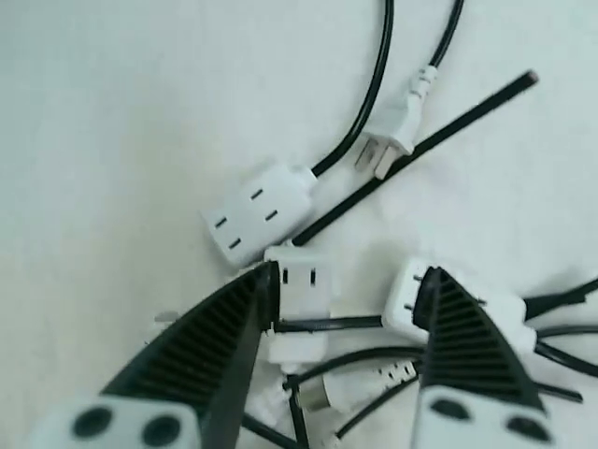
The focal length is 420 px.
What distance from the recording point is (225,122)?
22.2cm

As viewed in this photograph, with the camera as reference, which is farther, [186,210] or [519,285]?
[186,210]

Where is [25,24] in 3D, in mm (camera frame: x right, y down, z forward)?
(-169, -122, 266)

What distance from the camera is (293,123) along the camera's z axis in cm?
21.0

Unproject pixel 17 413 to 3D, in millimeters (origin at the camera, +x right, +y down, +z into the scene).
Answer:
(-181, 128, 276)

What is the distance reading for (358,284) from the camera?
0.201 meters

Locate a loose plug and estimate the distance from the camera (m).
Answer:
(392, 140), 0.177 m

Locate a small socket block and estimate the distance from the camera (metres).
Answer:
[304,281], 0.186 metres

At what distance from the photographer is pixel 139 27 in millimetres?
238

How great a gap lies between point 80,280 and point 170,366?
196 mm

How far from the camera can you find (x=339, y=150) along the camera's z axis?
19.8 centimetres

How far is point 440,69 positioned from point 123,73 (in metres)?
0.170

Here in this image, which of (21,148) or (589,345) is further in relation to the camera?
(21,148)

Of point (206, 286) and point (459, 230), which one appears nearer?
point (459, 230)

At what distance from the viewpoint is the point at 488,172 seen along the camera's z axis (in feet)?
0.599

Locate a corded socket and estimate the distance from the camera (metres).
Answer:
(257, 215), 0.194 metres

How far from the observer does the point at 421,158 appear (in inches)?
7.51

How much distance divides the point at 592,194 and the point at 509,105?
0.049 m

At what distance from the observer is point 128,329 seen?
245 millimetres

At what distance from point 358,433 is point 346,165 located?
0.127 meters
